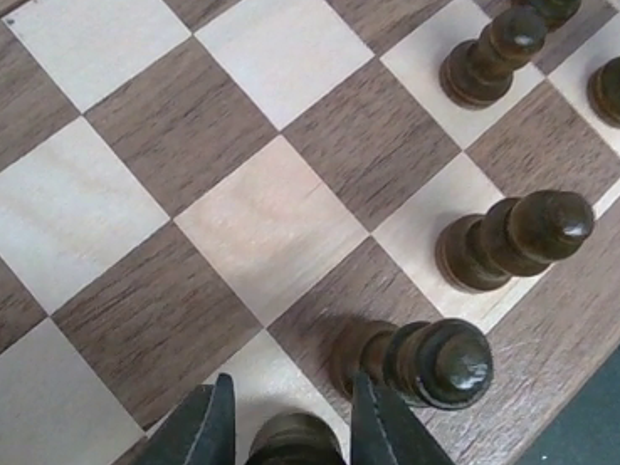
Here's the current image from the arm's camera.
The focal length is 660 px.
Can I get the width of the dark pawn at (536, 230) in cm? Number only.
1.4
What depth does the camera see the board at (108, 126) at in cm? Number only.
14.0
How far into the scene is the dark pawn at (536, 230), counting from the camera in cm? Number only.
11.0
